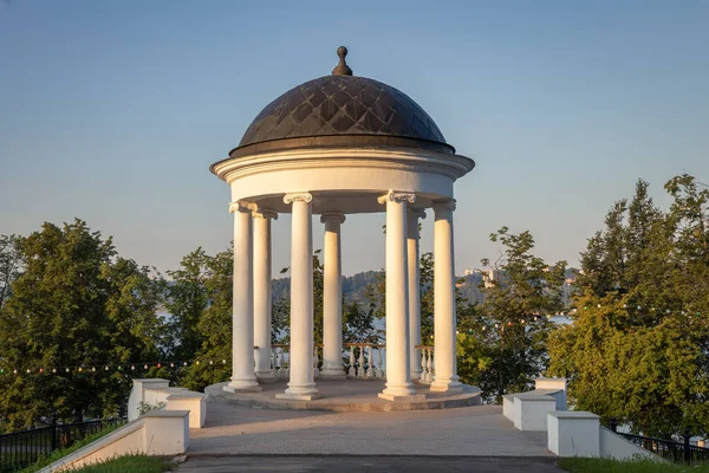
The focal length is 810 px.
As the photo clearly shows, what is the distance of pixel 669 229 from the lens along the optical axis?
147 ft

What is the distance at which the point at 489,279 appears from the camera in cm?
4762

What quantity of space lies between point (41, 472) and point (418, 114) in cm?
1488

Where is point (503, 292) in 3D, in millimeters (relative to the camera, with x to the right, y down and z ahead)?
(8566, 3216, 46219)

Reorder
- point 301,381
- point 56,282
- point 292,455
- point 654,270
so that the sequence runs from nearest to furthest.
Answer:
1. point 292,455
2. point 301,381
3. point 56,282
4. point 654,270

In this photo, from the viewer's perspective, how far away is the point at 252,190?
2495 centimetres

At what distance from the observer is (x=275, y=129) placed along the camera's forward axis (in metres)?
24.5

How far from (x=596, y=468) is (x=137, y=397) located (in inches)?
588

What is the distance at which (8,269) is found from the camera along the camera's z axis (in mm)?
64500

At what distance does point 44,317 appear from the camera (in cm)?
4397

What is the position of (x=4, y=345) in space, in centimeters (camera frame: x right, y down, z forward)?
(-1876, 585, 4319)

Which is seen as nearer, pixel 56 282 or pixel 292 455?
pixel 292 455

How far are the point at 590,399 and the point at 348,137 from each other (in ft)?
65.2

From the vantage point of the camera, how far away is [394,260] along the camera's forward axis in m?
23.6

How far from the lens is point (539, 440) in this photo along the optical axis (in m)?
18.6

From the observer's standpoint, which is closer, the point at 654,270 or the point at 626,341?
the point at 626,341

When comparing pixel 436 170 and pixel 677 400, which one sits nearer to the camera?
pixel 436 170

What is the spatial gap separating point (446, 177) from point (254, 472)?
505 inches

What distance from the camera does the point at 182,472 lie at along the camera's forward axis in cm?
1524

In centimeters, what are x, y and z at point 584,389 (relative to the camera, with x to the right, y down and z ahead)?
(1062, 707, 3728)

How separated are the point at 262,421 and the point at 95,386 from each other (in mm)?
25479

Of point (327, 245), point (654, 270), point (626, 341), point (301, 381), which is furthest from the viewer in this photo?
point (654, 270)

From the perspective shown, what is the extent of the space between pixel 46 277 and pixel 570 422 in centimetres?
3526
